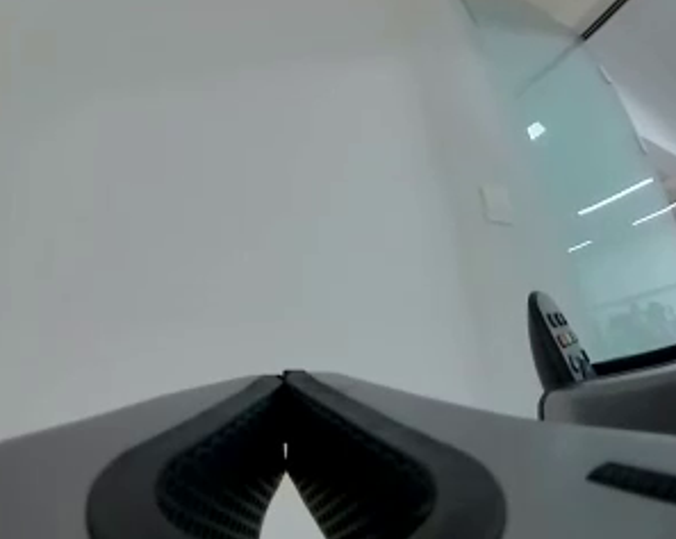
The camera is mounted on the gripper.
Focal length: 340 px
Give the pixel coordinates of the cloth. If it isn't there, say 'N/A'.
N/A
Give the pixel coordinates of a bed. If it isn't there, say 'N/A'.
N/A
In this picture, how far from the camera is the surface at (219, 258) (inches)?
19.8 in.
Between the surface at (442, 53) and the plain white wall seen at (117, 133), which is further from where the shot was taken? If it isn't there, say 'N/A'.
The surface at (442, 53).
